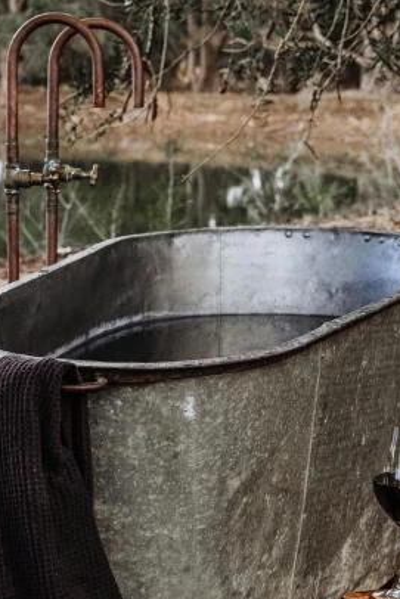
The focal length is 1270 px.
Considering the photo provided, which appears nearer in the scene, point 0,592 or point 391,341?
point 0,592

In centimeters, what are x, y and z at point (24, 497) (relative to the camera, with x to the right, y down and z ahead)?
(-24, 27, 172)

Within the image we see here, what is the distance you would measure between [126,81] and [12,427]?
200 centimetres

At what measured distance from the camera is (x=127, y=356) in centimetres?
267

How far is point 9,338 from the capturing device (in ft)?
7.34

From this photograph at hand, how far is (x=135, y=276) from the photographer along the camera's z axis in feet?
9.29

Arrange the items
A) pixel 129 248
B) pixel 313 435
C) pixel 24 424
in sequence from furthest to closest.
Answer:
pixel 129 248 > pixel 313 435 > pixel 24 424

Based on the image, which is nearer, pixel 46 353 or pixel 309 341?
pixel 309 341

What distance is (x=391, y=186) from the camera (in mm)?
9605

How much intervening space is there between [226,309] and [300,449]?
0.91m

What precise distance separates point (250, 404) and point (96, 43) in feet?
2.84

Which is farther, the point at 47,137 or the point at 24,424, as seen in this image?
the point at 47,137

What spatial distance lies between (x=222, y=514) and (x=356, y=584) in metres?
0.69

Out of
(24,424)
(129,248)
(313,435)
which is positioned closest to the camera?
(24,424)

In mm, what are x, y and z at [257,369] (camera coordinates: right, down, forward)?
(88, 107, 1921)

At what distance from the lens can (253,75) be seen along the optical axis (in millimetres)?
3404

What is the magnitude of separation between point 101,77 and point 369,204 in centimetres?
707

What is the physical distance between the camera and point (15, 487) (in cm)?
173

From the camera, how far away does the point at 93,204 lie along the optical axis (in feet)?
31.5

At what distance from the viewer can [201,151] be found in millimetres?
14646

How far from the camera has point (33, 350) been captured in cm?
234

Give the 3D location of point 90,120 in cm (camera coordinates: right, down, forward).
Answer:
(-96, -158, 1120)

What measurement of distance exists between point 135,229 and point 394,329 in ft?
22.3
